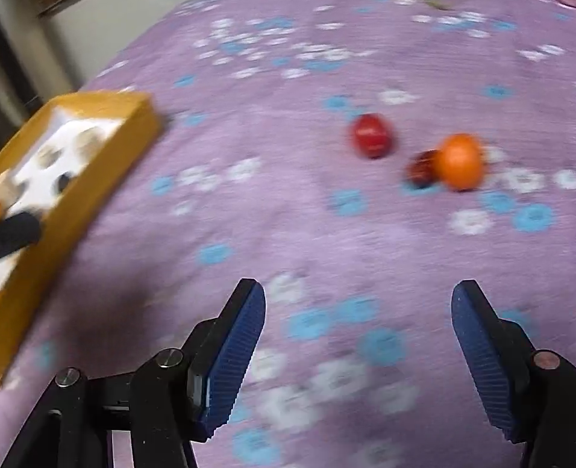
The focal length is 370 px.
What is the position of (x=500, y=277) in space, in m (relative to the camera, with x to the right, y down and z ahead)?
(0.111, 0.026, 0.172)

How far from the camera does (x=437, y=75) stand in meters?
0.29

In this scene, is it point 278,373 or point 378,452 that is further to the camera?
point 278,373

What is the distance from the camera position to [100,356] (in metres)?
0.21

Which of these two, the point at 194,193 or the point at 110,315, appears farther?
the point at 194,193

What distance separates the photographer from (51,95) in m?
1.62

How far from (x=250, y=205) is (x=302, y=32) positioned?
0.28 meters

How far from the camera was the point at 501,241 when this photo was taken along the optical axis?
0.18 metres

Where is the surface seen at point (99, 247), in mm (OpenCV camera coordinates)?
(-155, 15, 275)

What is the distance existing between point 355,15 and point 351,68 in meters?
0.15

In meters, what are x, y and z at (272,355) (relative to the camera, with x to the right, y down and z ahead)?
(-0.010, 0.063, 0.187)

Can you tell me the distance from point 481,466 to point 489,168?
0.595ft

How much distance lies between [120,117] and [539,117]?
0.42 meters

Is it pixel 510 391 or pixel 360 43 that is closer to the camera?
pixel 510 391

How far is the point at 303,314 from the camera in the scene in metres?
0.20

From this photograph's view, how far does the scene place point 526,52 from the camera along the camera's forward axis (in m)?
0.28

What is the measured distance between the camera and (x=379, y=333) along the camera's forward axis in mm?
178

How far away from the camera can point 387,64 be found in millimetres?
317

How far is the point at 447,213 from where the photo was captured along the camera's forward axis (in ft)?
0.68

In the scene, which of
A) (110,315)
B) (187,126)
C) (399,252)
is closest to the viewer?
(399,252)

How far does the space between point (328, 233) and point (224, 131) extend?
15.2 cm

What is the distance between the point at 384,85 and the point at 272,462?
0.30 meters

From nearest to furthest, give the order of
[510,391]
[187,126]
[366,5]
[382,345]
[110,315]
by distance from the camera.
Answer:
[510,391], [382,345], [110,315], [187,126], [366,5]
